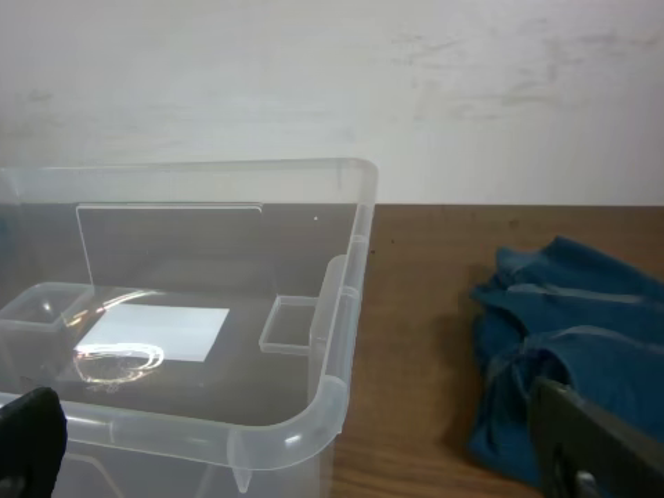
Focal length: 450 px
find the forward offset of the container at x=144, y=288 from the fingertips along the gripper's pointing direction
I need it in inches.
13.3 in.
Relative to the TCP, is the container off to the right?
No.
